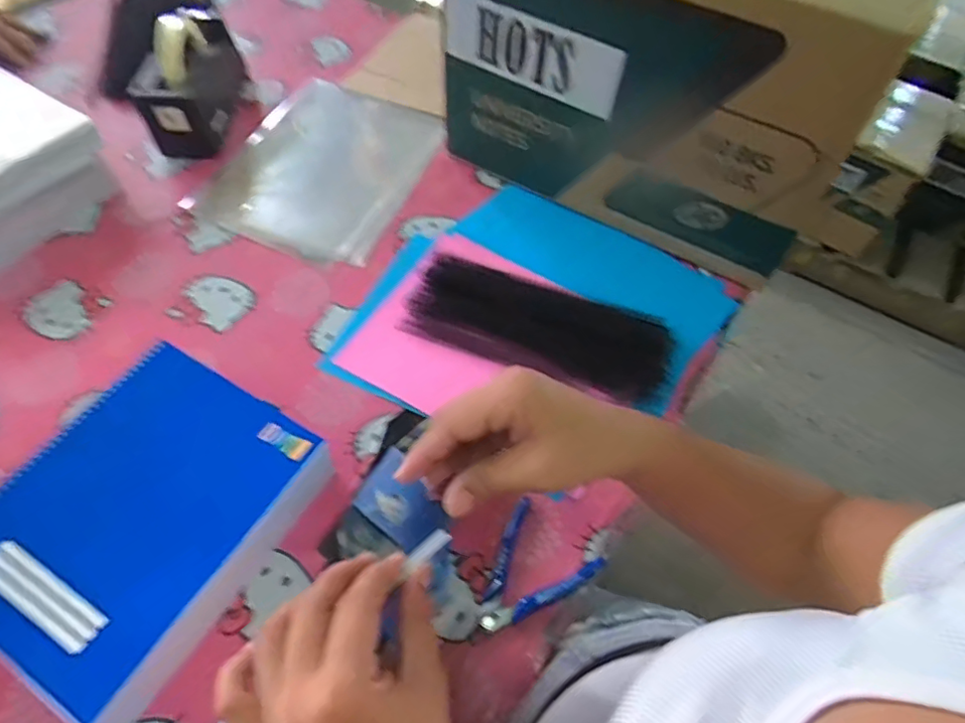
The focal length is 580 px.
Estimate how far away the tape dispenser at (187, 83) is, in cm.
77.4
